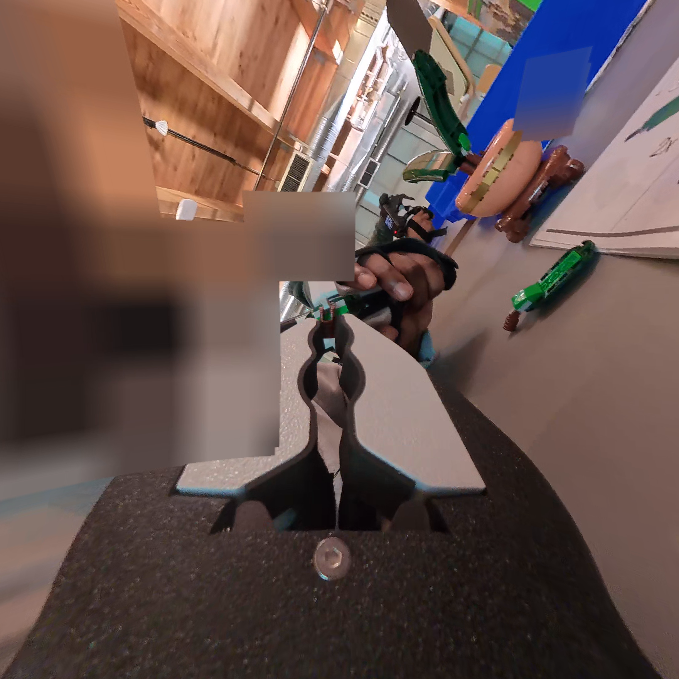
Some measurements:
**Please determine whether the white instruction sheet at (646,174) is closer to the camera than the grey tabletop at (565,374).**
No

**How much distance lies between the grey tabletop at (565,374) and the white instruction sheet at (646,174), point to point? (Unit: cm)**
Between the grey tabletop at (565,374) and the white instruction sheet at (646,174), the distance is 12.4 cm.

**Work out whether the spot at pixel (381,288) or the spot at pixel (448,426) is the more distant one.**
Between the spot at pixel (381,288) and the spot at pixel (448,426), the greater distance from the camera belongs to the spot at pixel (381,288).

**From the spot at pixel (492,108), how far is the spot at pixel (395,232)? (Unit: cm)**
A straight line from the spot at pixel (492,108) to the spot at pixel (395,232) would be 72.6 cm long.

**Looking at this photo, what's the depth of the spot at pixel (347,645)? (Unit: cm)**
The distance between the lens and the spot at pixel (347,645) is 4.0 cm.

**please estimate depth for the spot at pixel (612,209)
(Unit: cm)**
In this image, the depth of the spot at pixel (612,209) is roughly 17.9 cm.

